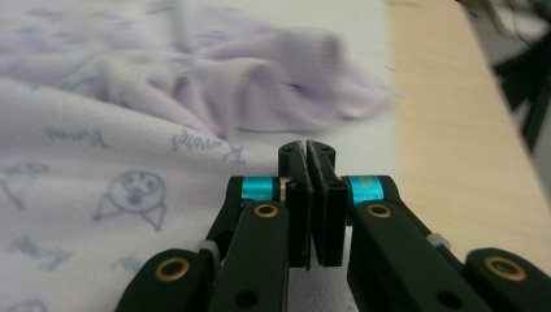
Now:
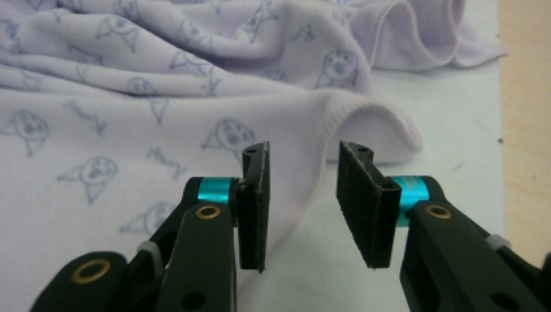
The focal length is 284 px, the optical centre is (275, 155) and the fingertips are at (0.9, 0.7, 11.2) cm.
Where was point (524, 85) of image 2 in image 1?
[422, 126]
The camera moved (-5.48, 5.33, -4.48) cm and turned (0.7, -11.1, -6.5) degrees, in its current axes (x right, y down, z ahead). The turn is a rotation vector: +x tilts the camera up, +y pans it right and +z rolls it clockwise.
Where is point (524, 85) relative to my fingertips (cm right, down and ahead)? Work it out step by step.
Same point in image 1: (422, 126)
Lens distortion: small
Without the rotation = (422, 126) rotated by (-0.7, 11.1, 6.5) degrees = (503, 148)
Parallax in y = 148 - 85 = 63 px
Pixels from centre = 148 - 155 = -7 px
Depth = (focal length × move down - pixels from centre × move ahead) / parallax = (284 × 5.33 - (-7) × (-4.48)) / 63 = (1513.72 - 31.36) / 63 = 1482.36 / 63 = 23.5 cm
Right of the camera ≈ 20.9 cm
Down from the camera ≈ -5.9 cm
From the fingertips = (right, down, depth) - fingertips = (20.9, -5.9, 23.5) - (0.9, 0.7, 11.2) = (20.0, -6.6, 12.3) cm
Would the fingertips close on that exact spot? no
